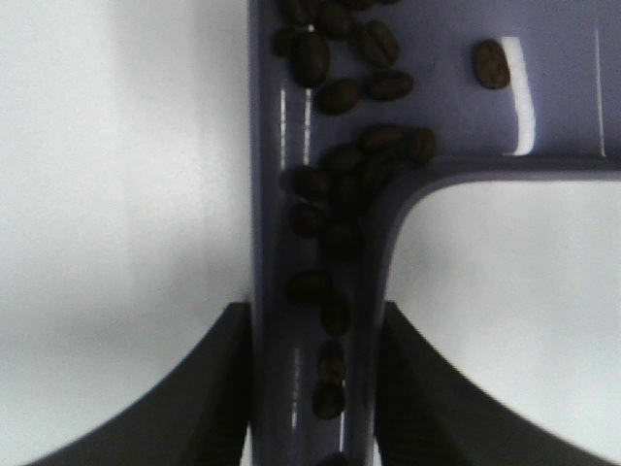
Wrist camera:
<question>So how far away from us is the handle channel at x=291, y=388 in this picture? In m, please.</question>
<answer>Depth: 0.125 m.</answer>
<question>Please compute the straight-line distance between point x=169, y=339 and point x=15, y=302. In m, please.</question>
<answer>Roughly 0.037 m in a straight line.</answer>
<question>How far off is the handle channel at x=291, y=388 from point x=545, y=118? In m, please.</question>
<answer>Approximately 0.095 m.</answer>
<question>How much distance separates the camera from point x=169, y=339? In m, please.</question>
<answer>0.122 m or so.</answer>
